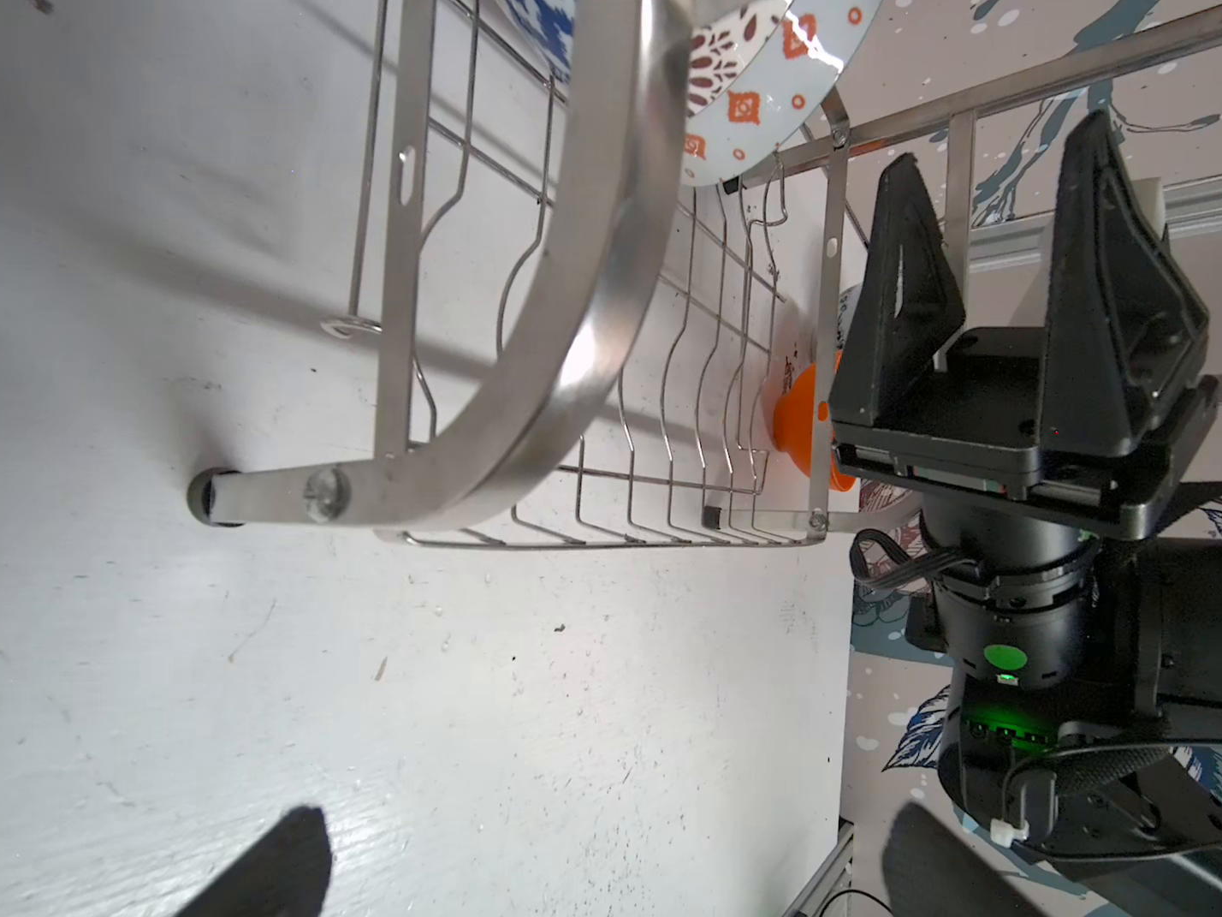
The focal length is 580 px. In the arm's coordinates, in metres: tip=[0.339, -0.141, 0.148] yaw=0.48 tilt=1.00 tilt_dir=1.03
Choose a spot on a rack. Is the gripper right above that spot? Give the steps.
Rack: at (620, 284)
Going straight down, the gripper lands at: (233, 678)
Offset right in the picture ≈ -0.013 m, ignoring height (the point only appears right of the landing spot because of the viewpoint)
Offset up in the picture ≈ 0.077 m
Picture right, in the arm's axes = (cos(yaw), sin(yaw)) = (cos(0.48), sin(0.48)) = (0.887, 0.462)
Picture up, in the arm's axes = (-sin(yaw), cos(yaw)) = (-0.462, 0.887)
Move = offset right × picture right + offset up × picture up = -0.013 × (0.887, 0.462) + 0.077 × (-0.462, 0.887) = (-0.047, 0.062) m
Goal = tip + move = (0.339, -0.141) + (-0.047, 0.062) = (0.292, -0.079) m
Distance to move = √((-0.047)² + 0.062²) = 0.078 m
Lined up (within 0.02 m)? 0.078 ≥ 0.02, so no
